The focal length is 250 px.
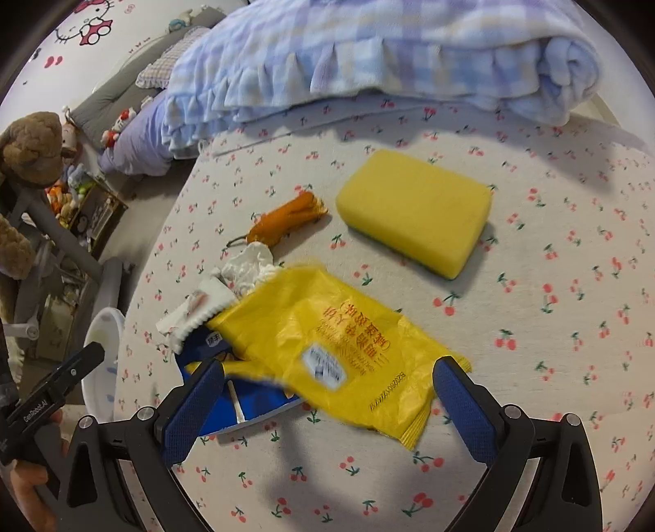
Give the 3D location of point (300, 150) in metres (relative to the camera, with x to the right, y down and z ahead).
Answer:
(-0.030, -0.140, 0.229)

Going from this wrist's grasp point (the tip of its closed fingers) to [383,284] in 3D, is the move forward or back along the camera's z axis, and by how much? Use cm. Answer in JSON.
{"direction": "forward", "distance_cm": 2.4}

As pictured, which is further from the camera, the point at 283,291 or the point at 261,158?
the point at 261,158

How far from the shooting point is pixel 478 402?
70mm

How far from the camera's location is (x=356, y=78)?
0.503 ft

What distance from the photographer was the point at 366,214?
5.55 inches

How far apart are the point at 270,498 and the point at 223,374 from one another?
4.00 inches

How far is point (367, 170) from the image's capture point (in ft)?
0.494

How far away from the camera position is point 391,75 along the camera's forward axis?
14.8 centimetres

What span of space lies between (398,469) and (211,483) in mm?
140

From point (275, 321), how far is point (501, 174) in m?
0.197

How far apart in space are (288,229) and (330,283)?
6.3cm

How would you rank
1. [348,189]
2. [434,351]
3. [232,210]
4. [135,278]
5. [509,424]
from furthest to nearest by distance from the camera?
[135,278]
[232,210]
[348,189]
[434,351]
[509,424]

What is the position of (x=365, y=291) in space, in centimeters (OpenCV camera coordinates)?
(2.2, 0.2, 15.5)

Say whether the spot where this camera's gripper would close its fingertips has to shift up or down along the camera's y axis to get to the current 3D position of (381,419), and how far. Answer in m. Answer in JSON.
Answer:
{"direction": "down", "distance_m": 0.025}

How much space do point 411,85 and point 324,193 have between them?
0.429 ft

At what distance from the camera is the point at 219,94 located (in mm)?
238

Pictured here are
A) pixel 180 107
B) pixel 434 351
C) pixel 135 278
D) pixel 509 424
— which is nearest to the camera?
pixel 509 424

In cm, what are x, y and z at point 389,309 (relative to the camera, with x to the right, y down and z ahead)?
(3.2, 1.1, 13.3)

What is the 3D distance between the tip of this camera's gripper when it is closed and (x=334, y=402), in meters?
0.026

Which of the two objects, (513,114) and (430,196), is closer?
(430,196)

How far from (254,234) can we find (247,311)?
66mm

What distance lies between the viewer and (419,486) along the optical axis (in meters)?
0.101

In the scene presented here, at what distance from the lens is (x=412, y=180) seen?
13.7 cm

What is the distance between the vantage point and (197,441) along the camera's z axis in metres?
0.150

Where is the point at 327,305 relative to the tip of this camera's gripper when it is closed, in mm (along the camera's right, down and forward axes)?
(-2, -28, 3)

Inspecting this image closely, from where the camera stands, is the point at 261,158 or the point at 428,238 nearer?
the point at 428,238
